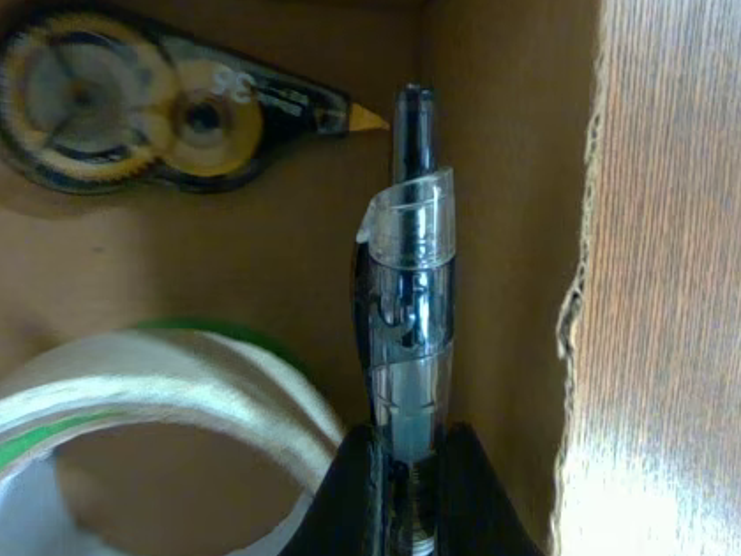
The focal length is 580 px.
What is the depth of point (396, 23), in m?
0.16
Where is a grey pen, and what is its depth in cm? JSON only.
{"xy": [406, 235], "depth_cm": 7.8}
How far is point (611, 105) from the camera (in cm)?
18.1
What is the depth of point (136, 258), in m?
0.16
